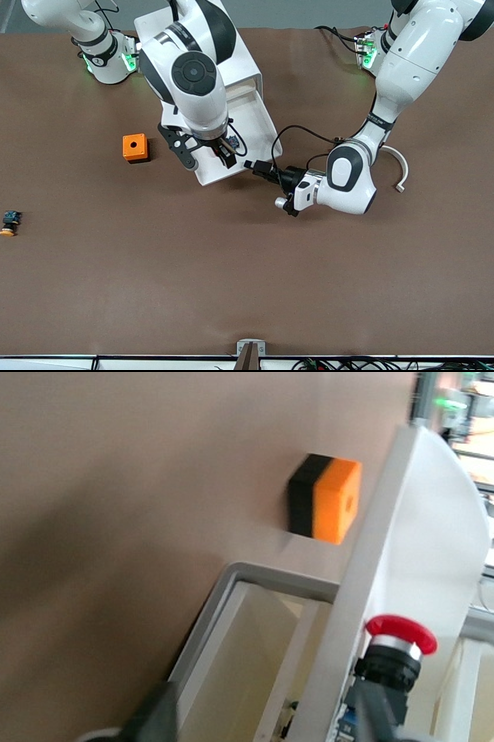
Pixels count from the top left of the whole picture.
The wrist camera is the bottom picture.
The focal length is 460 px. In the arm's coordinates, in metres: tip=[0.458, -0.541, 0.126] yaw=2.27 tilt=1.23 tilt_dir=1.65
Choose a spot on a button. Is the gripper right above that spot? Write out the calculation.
Button: at (392, 661)
Going straight down, the gripper lands at: (3, 616)
Offset right in the picture ≈ 0.058 m
Offset up in the picture ≈ -0.019 m
Picture right, in the arm's axes = (cos(yaw), sin(yaw)) = (cos(2.27), sin(2.27)) = (-0.644, 0.765)
Picture up, in the arm's axes = (-sin(yaw), cos(yaw)) = (-0.765, -0.644)
Move = offset right × picture right + offset up × picture up = 0.058 × (-0.644, 0.765) + (-0.019) × (-0.765, -0.644) = (-0.023, 0.057) m
Goal = tip + move = (0.458, -0.541) + (-0.023, 0.057) = (0.435, -0.484) m
Distance to move = √((-0.023)² + 0.057²) = 0.061 m
Lined up (within 0.02 m)? 0.061 ≥ 0.02, so no
